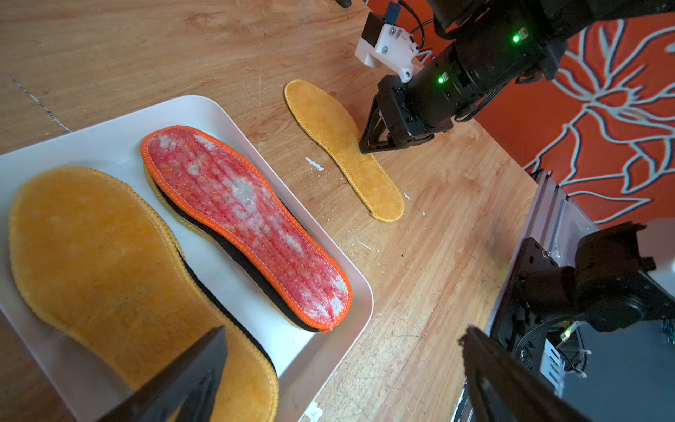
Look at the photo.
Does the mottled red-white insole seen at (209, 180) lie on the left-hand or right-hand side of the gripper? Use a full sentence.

With respect to the fingers, the mottled red-white insole seen at (209, 180) is located on the left.

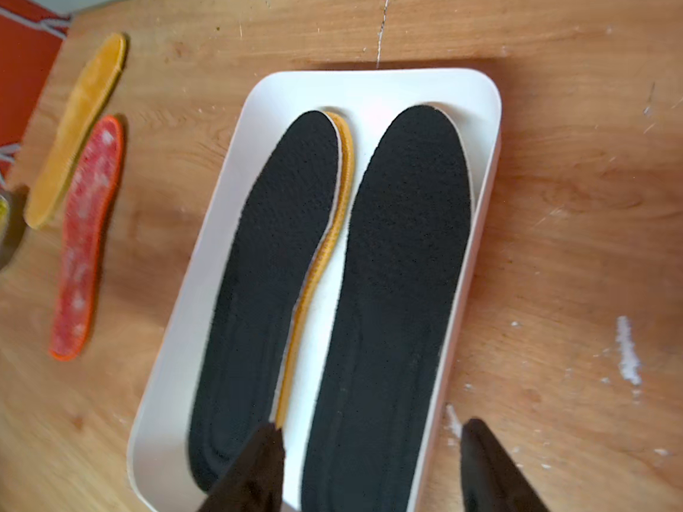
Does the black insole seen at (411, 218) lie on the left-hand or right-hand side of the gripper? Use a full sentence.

With respect to the fingers, the black insole seen at (411, 218) is located on the right.

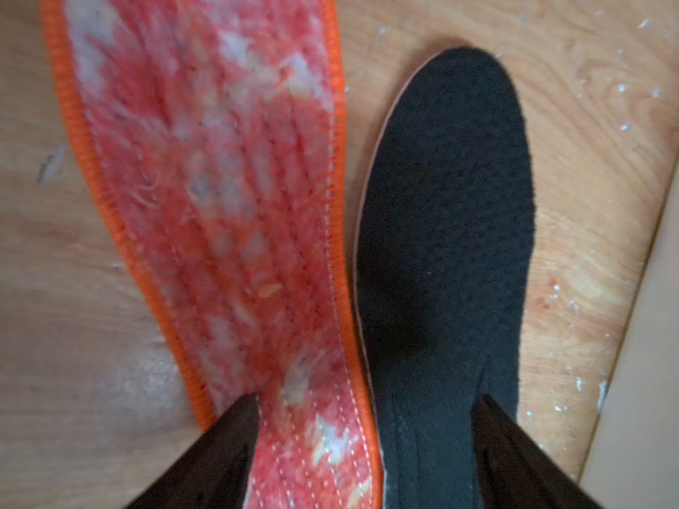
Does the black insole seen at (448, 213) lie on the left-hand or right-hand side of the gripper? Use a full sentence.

With respect to the fingers, the black insole seen at (448, 213) is located on the right.

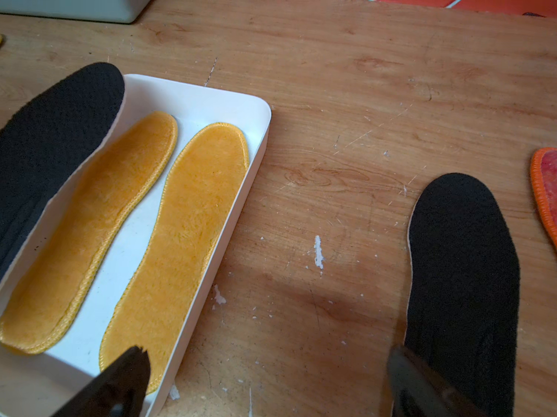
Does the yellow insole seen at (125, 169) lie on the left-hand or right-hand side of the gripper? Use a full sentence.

With respect to the fingers, the yellow insole seen at (125, 169) is located on the left.

